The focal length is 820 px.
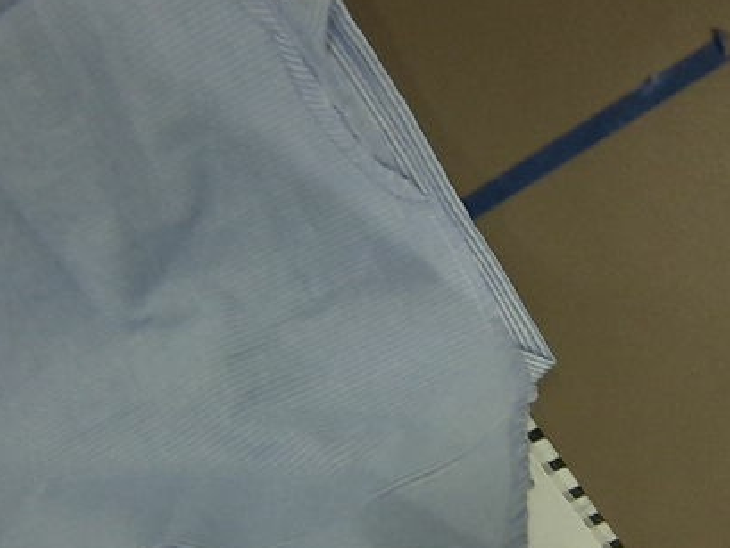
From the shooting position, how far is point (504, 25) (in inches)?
11.58

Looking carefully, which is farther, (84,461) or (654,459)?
(654,459)

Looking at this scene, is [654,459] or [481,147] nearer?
[481,147]

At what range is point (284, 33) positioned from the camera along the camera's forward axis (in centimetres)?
28.7

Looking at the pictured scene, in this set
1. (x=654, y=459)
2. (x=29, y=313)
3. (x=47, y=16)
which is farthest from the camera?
(x=654, y=459)

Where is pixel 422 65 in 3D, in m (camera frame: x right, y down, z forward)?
(0.020, -0.075, 0.300)

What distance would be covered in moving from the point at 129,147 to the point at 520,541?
19.3cm

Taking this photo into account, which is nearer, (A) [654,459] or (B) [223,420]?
(B) [223,420]

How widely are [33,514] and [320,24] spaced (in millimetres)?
216

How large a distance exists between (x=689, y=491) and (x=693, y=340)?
82 millimetres

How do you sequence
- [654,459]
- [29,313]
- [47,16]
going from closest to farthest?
1. [47,16]
2. [29,313]
3. [654,459]

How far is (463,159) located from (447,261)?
39 mm

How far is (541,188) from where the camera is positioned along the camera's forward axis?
1.046ft

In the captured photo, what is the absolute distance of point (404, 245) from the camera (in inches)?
12.19

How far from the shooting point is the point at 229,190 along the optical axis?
0.975 feet

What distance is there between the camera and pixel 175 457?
0.31 metres

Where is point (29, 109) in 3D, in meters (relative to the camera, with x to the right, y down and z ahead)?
(-0.118, -0.057, 0.293)

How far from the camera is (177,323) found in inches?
12.09

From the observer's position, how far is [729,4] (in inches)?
11.42

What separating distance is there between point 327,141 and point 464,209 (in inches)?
2.38

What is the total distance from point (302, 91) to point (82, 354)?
0.422 feet

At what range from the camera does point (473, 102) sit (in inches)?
12.01

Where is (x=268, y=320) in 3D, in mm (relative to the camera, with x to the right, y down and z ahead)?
(-36, 17, 306)
